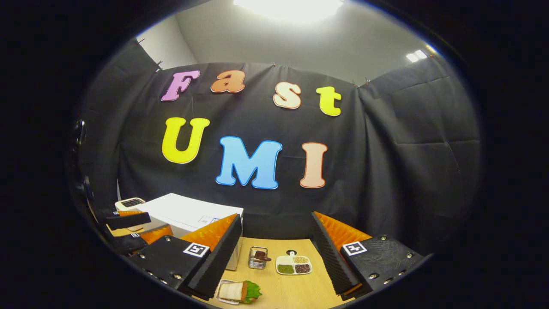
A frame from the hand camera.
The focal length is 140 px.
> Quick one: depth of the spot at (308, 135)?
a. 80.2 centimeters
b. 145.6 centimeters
a
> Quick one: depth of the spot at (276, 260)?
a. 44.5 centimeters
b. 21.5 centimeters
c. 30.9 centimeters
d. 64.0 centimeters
a
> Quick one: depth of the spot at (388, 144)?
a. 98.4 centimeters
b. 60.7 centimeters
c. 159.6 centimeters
b
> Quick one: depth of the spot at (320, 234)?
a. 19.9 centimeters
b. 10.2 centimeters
b
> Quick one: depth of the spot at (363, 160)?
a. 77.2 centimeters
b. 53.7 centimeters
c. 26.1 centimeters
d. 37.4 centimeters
a
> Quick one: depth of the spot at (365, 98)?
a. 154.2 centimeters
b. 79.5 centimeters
b
